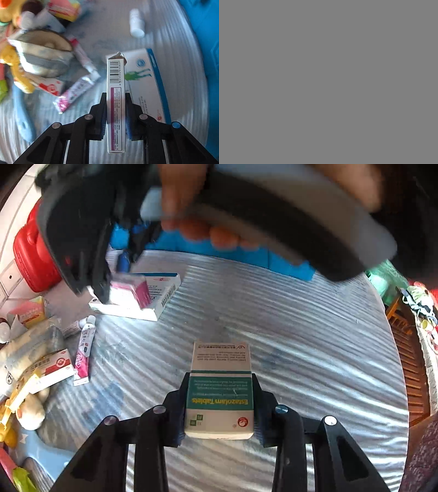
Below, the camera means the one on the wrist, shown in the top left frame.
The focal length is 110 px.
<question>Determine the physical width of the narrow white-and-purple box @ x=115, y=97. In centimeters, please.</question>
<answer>1.8</answer>
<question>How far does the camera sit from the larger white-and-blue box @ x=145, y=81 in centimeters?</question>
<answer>13.6</answer>
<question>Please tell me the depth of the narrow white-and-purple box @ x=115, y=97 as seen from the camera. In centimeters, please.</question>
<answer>10.3</answer>
